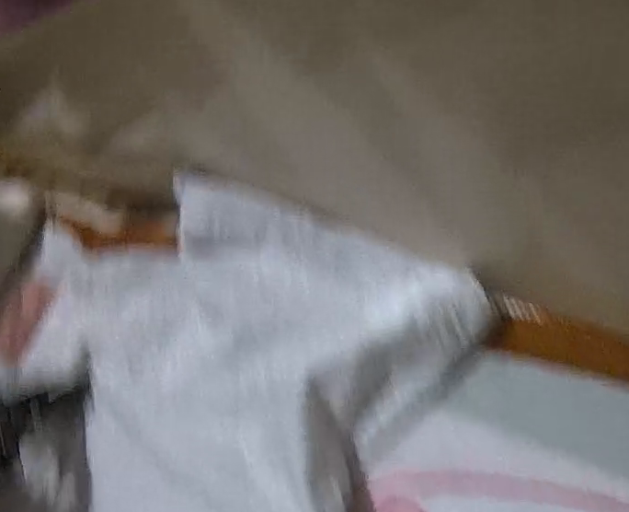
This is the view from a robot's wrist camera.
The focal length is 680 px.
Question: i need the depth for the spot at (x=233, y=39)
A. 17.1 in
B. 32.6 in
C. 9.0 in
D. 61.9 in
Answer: C

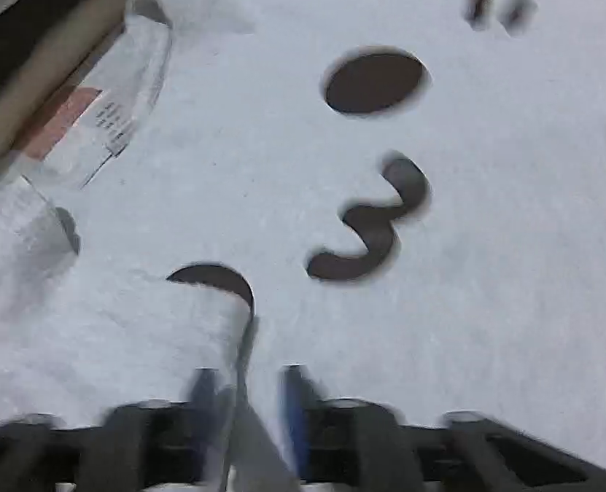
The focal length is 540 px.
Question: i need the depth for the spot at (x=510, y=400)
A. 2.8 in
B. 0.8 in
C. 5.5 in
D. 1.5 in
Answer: C

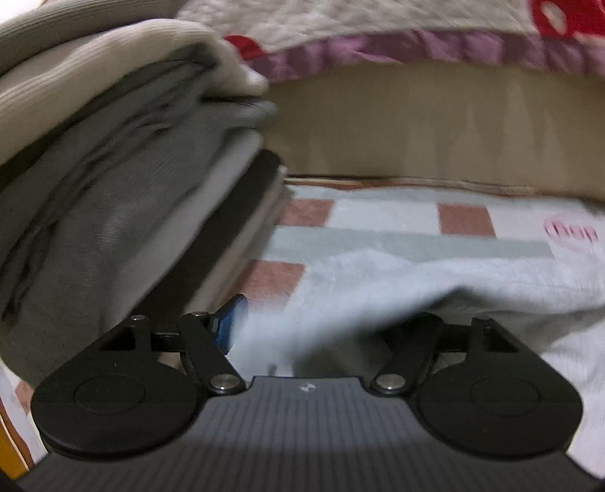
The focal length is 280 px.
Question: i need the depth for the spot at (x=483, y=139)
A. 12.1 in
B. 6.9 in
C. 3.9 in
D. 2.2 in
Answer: A

